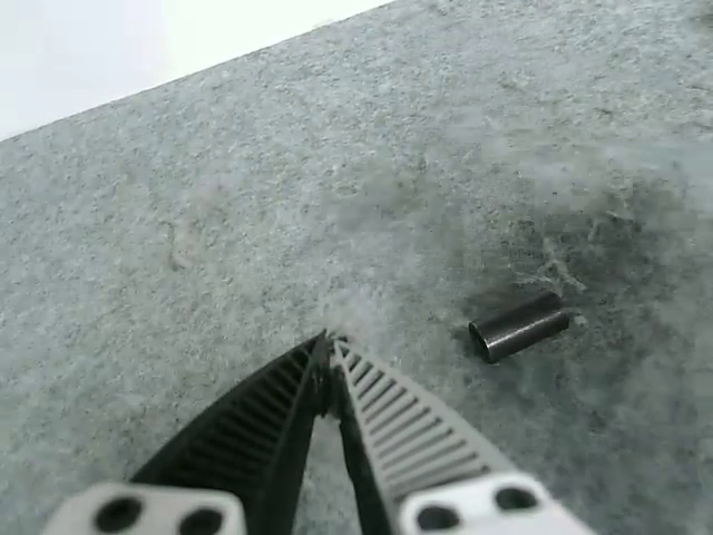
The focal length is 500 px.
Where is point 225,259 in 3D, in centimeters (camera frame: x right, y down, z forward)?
(-6.9, -0.5, 26.6)

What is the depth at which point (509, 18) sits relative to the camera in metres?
0.342

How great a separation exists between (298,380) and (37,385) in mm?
194

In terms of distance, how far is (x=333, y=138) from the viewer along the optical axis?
0.309 meters

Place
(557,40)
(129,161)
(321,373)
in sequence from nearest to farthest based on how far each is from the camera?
1. (321,373)
2. (557,40)
3. (129,161)

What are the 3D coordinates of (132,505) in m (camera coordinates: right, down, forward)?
(-0.033, 0.035, 0.075)

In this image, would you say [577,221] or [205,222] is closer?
[577,221]

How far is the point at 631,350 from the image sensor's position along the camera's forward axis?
0.598 feet

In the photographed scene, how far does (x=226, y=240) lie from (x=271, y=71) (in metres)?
0.169

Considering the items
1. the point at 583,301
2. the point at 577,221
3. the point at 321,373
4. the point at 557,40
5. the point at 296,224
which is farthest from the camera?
the point at 557,40

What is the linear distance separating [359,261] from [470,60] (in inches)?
6.63

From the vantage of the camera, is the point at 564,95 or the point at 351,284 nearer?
the point at 351,284

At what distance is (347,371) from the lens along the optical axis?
0.375 feet

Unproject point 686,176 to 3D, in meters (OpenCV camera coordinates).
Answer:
(0.144, -0.040, 0.219)

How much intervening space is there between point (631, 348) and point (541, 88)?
0.167 meters

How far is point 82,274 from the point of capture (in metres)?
0.288

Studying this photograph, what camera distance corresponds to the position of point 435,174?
0.266 m

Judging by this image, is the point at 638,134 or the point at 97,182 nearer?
the point at 638,134

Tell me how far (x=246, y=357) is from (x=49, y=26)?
1.044 feet

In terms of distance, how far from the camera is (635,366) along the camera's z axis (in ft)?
0.586

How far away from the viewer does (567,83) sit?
0.284 meters

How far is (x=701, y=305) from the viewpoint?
18.5cm

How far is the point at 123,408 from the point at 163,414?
0.021m
